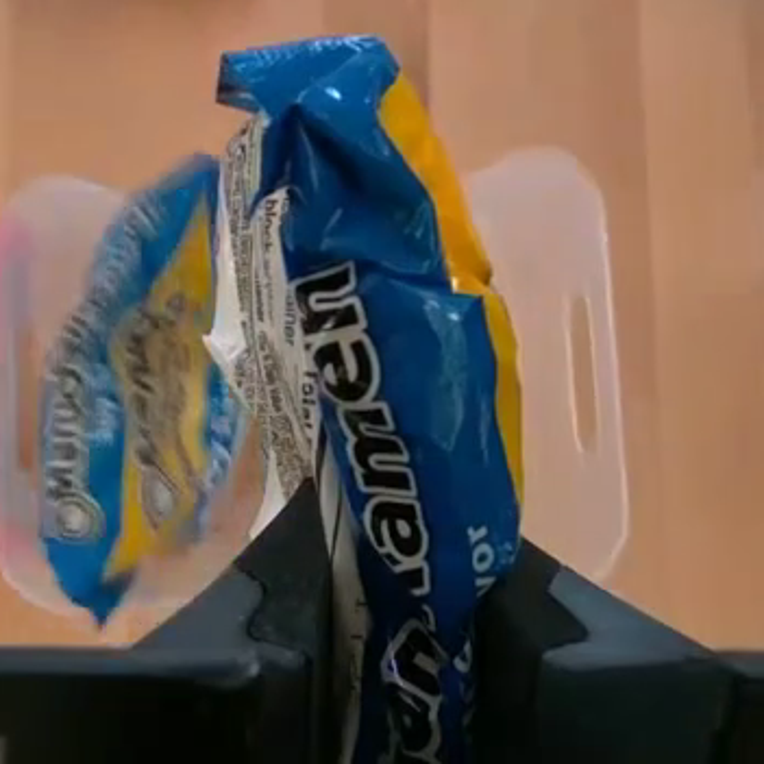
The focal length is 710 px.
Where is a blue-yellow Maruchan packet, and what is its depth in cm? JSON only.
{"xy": [338, 179], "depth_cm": 7.2}
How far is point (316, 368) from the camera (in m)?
0.073
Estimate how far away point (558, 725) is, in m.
0.055
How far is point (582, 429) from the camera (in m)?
0.295
